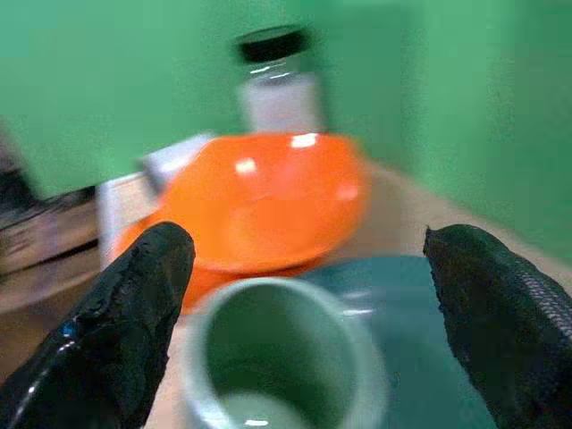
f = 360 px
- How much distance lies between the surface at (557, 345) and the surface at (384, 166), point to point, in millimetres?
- Around 340mm, point to point.
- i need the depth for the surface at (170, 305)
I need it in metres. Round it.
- That's 0.08m.
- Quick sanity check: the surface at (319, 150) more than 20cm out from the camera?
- yes
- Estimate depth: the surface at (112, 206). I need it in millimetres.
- The surface at (112, 206) sits about 497mm away.
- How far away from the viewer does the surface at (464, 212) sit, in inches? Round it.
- I'd estimate 12in.
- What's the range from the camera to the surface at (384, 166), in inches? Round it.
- Its depth is about 15in.
